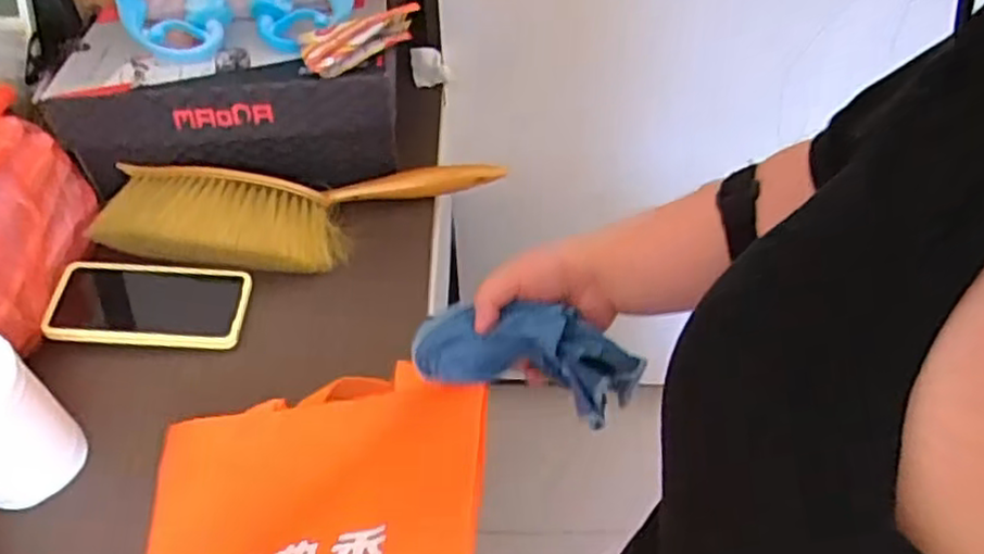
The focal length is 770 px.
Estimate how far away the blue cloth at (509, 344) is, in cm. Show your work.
Edges: (425, 320), (636, 386)
Actual size parallel to the image plane ~ 15.5 cm
Size in the image = sqrt((636 - 425)**2 + (386 - 320)**2) = 221 px
Distance = focal length * actual size / size in the image = 770 * 15.5 / 221 = 54.0 cm
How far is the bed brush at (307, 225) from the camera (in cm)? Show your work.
Edges: (118, 168), (506, 171)
Actual size parallel to the image plane ~ 38.3 cm
Size in the image = sqrt((506 - 118)**2 + (171 - 168)**2) = 388 px
Distance = focal length * actual size / size in the image = 770 * 38.3 / 388 = 76.0 cm
